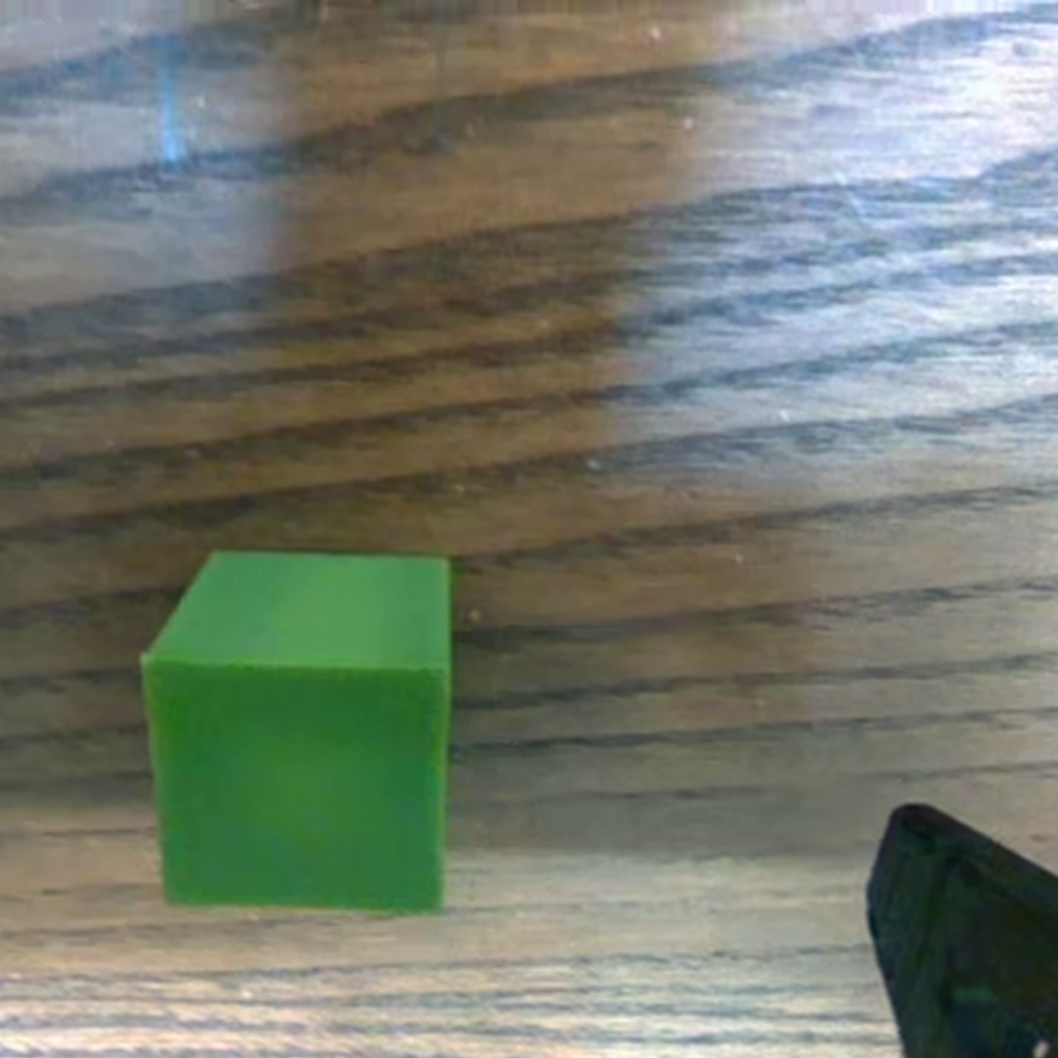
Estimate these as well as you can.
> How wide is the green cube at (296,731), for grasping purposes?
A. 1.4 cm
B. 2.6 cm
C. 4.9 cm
B
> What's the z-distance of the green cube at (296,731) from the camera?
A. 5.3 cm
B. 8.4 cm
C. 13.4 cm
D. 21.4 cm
B
